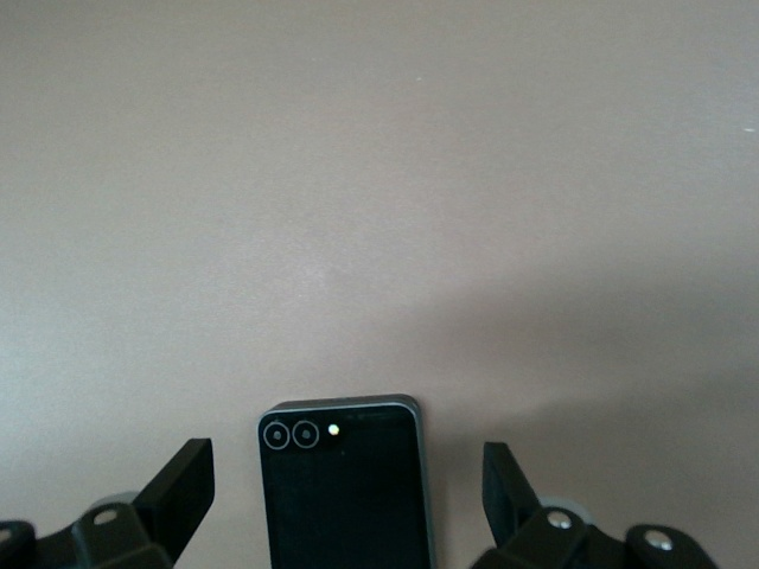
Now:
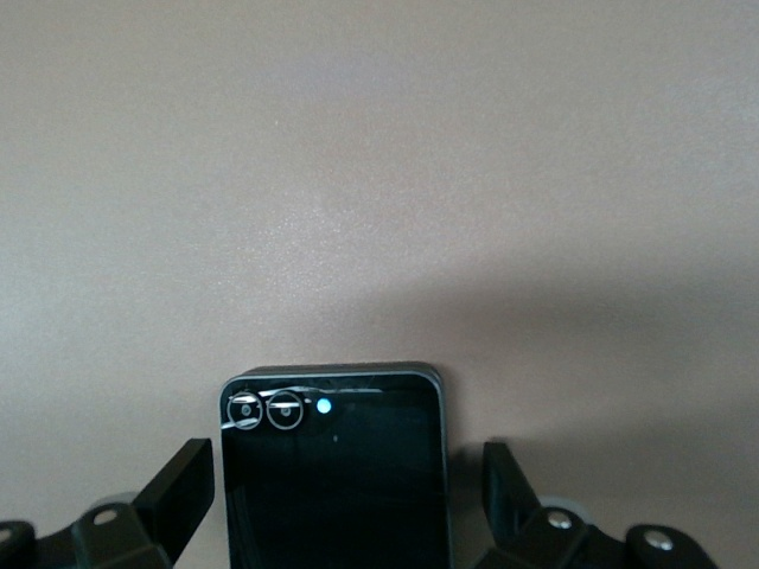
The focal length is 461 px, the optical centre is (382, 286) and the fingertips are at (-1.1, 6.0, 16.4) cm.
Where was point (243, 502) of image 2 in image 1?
[278, 512]
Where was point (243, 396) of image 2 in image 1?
[275, 425]
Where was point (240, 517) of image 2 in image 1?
[277, 527]
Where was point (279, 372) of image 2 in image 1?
[300, 406]
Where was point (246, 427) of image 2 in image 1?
[277, 447]
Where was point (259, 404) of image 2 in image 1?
[286, 430]
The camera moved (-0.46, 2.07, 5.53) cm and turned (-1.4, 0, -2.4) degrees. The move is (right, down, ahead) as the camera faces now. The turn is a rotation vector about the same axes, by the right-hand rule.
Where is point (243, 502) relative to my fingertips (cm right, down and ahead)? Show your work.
Same point in image 1: (278, 512)
Lens distortion: small
Corrected for the turn = (278, 512) rotated by (1.4, 0, 2.4) degrees = (270, 494)
Disparity in x = 270 - 243 = 27 px
Pixels from centre = 270 - 382 = -112 px
Depth = (focal length · move right - pixels from centre · move ahead) / disparity = (461 · (-0.46) - (-112) · 5.53) / 27 = (-212.06 - (-619.36)) / 27 = 407.3 / 27 = 15.1 cm
Right of the camera = (x - centre x) · depth / focal length = (243 - 382) · 15.1 / 461 = -4.6 cm
Down from the camera = (y - centre y) · depth / focal length = (502 - 286) · 15.1 / 461 = 7.1 cm
Offset = (right, down, depth) - fingertips = (-4.6, 7.1, 15.1) - (-1.1, 6.0, 16.4) = (-3.5, 1.1, -1.3) cm
Between the fingers? maybe
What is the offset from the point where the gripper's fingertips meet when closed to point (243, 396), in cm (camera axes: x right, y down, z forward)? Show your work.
Same point in image 1: (275, 425)
Lens distortion: small
Corrected for the turn = (275, 425) rotated by (1.4, 0, 2.4) degrees = (270, 408)
Disparity in x = 270 - 243 = 27 px
Pixels from centre = 270 - 382 = -112 px
Depth = (focal length · move right - pixels from centre · move ahead) / disparity = (461 · (-0.46) - (-112) · 5.53) / 27 = (-212.06 - (-619.36)) / 27 = 407.3 / 27 = 15.1 cm
Right of the camera = (x - centre x) · depth / focal length = (243 - 382) · 15.1 / 461 = -4.6 cm
Down from the camera = (y - centre y) · depth / focal length = (396 - 286) · 15.1 / 461 = 3.6 cm
Offset = (right, down, depth) - fingertips = (-4.6, 3.6, 15.1) - (-1.1, 6.0, 16.4) = (-3.5, -2.4, -1.3) cm
Between the fingers? no
